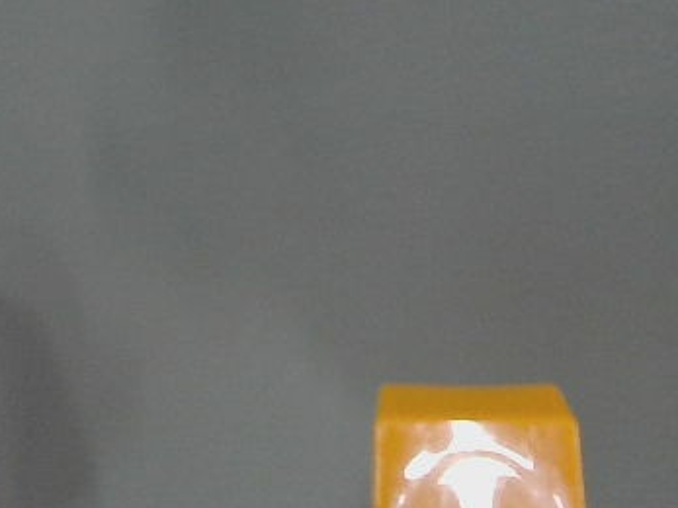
What depth would a depth sensor at the camera report for the surface at x=647, y=34 in cm? No need to be exact. Use a full sentence.
The surface at x=647, y=34 lies at roughly 23 centimeters from the camera.
How far is the surface at x=389, y=153 from me, looking through this camera in cm? No need to be exact. Use a full sentence.
By my estimate, the surface at x=389, y=153 is 25 centimeters from the camera.
Depth-wise, the surface at x=403, y=84 or the surface at x=495, y=395: which comes first? Use a full sentence.
Between the surface at x=403, y=84 and the surface at x=495, y=395, the one more in the foreground is the surface at x=495, y=395.
Where along the depth axis is the surface at x=333, y=6, counting from the camera in cm? No need to be exact. Use a full sentence.
Measured from the camera, the surface at x=333, y=6 is 25 centimeters away.
dist the surface at x=403, y=84 to the surface at x=647, y=34 in cm? No need to be exact. Use a full sentence.
The actual distance between the surface at x=403, y=84 and the surface at x=647, y=34 is close to 7 centimeters.
How far do you reckon the surface at x=157, y=270 is from the surface at x=399, y=200 in cm? No need to be exact. Use a full sentence.
Measured in 3D, the distance from the surface at x=157, y=270 to the surface at x=399, y=200 is 8 centimeters.
Say the depth of the surface at x=399, y=200. (in cm) No need to be exact. Use a full sentence.
Measured from the camera, the surface at x=399, y=200 is 25 centimeters away.
Find out if the surface at x=157, y=270 is farther than 54 centimeters from the camera
no
